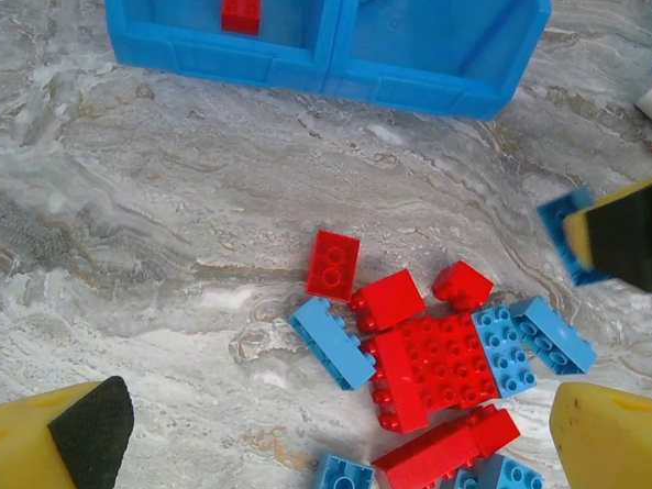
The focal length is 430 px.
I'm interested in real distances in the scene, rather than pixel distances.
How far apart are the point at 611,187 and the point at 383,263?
25.9 centimetres

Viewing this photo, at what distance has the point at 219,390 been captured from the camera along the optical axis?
0.934 feet

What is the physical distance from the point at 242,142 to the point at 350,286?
0.145 metres

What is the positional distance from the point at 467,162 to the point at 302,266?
183mm

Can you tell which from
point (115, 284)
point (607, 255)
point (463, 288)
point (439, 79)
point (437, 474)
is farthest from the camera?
point (439, 79)

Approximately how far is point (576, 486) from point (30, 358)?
11.72 inches

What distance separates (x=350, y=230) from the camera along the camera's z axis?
0.342 m

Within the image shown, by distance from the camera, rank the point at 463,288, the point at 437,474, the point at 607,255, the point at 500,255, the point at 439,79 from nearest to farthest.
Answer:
the point at 607,255, the point at 437,474, the point at 463,288, the point at 439,79, the point at 500,255

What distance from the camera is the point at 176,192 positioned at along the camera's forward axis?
321mm

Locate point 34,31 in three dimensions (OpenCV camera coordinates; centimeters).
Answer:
(-22.8, -16.7, 33.7)

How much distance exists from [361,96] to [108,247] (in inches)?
8.73

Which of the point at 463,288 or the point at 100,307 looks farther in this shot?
the point at 463,288

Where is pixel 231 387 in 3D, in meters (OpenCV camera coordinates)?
(-0.063, 0.095, 0.287)

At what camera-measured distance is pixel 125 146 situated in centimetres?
32.4

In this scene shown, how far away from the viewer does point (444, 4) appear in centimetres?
44.0

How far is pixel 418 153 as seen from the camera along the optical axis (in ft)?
1.244

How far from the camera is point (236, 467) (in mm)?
273

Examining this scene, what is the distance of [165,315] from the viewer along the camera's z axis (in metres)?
0.292

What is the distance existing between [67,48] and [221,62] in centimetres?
13.2

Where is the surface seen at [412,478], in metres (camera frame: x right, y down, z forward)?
(0.053, 0.144, 0.263)

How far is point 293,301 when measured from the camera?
1.030ft

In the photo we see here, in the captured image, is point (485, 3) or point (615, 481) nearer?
point (615, 481)

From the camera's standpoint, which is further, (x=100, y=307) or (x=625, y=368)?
(x=625, y=368)
